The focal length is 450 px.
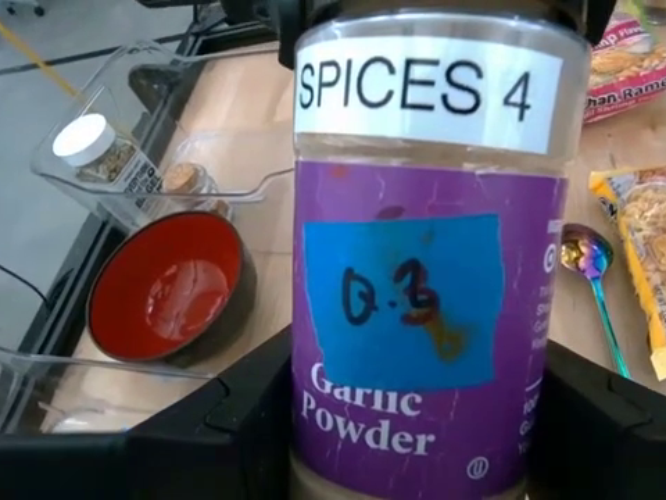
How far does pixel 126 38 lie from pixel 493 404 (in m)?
3.164

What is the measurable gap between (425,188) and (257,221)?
0.344 metres

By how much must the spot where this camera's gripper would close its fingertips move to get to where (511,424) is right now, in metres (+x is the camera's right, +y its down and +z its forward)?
(0.012, 0.006, -0.043)

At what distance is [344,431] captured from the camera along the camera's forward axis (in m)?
0.065

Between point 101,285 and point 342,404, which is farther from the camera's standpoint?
point 101,285

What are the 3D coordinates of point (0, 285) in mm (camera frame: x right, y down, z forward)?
(-1297, 138, 1793)

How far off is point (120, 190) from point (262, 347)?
1.048ft

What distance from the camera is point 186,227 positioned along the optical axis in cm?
32.8

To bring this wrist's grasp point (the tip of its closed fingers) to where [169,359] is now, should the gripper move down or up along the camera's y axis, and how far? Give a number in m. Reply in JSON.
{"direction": "down", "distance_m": 0.043}

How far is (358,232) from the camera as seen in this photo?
0.060 meters

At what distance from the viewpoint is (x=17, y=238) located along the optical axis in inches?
75.26

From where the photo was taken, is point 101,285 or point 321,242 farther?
point 101,285

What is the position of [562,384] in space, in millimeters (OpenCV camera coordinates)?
(37, 22, 70)

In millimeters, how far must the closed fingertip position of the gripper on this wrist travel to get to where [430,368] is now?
49

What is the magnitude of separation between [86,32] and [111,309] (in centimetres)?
325.1

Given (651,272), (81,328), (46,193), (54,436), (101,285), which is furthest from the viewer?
(46,193)

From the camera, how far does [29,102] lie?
2569mm

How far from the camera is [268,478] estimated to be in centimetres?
7.1

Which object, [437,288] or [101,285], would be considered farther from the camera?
[101,285]

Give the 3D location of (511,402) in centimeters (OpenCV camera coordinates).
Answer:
(2.6, 2.2, 6.4)

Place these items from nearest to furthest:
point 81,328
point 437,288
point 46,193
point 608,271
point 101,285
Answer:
point 437,288, point 608,271, point 101,285, point 81,328, point 46,193

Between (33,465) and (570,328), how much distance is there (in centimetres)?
29.0

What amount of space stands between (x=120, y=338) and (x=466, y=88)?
29.8 cm

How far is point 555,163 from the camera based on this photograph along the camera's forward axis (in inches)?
2.41

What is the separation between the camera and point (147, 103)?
51.8cm

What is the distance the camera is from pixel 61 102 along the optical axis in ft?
8.107

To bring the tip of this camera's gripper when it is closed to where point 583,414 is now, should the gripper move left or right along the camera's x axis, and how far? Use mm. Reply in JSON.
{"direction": "right", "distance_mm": 23}
